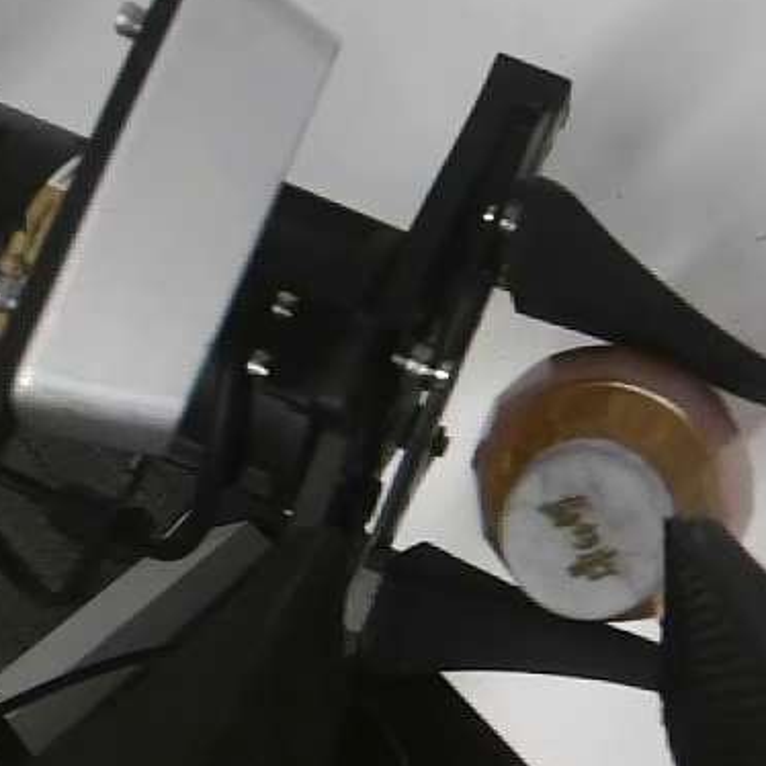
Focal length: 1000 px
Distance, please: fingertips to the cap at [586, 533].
2.1 in.
